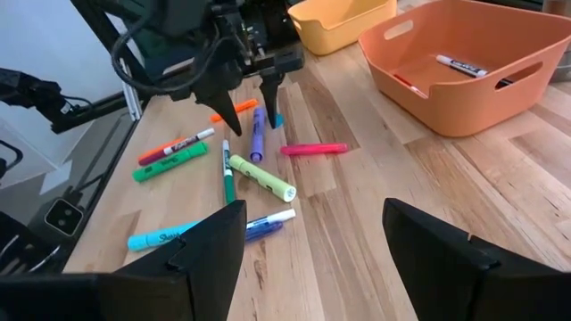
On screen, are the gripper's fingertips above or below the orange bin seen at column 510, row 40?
below
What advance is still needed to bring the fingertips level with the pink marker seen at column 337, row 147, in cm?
24.5 centimetres
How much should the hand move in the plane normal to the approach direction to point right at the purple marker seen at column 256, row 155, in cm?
left 5.8 centimetres, then down 7.5 centimetres
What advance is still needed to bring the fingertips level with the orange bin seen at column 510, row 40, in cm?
26.8 centimetres
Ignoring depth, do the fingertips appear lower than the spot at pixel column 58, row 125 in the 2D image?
yes
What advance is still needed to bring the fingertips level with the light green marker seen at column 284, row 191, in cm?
19.3 centimetres
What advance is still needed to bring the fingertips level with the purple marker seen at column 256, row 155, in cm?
27.3 centimetres
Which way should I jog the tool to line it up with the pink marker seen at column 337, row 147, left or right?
right
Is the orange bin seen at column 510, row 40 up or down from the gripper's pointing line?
up
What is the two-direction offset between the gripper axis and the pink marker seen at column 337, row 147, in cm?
right 4.6 centimetres, then down 5.5 centimetres
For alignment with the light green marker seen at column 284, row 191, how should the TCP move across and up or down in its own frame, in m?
left 0.019 metres, then down 0.089 metres
